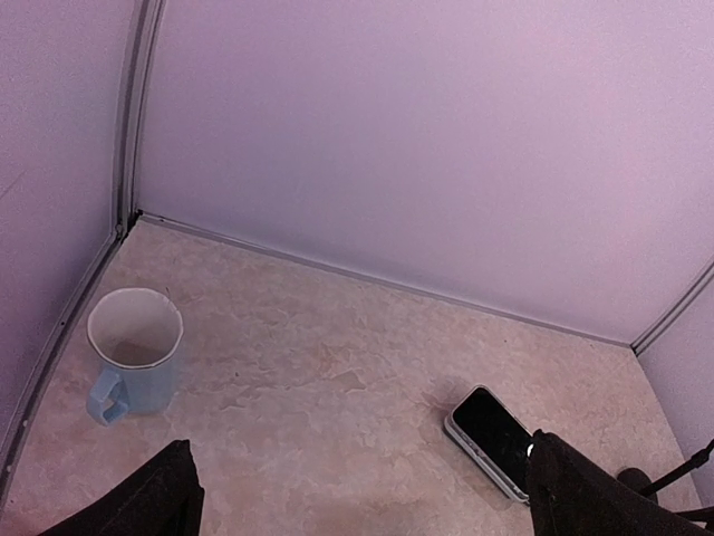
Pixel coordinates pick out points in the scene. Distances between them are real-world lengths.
Question: If I drew a straight line from point <493, 377> to point <87, 189>, how long would it be?
Answer: About 24.5 inches.

Question: Please report the distance between the lens and point <493, 377>.
Answer: About 22.2 inches.

Question: Please identify which of point <87, 189> and point <128, 251> is nearest the camera.
Answer: Point <87, 189>.

